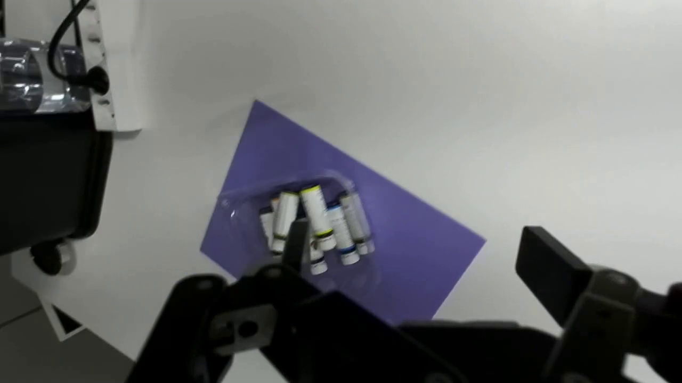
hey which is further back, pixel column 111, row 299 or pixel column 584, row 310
pixel column 111, row 299
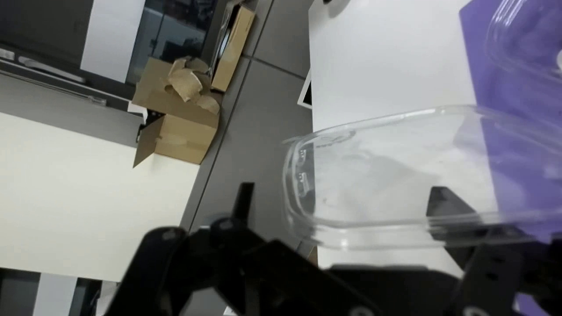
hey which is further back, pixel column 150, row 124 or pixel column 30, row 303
pixel column 30, row 303
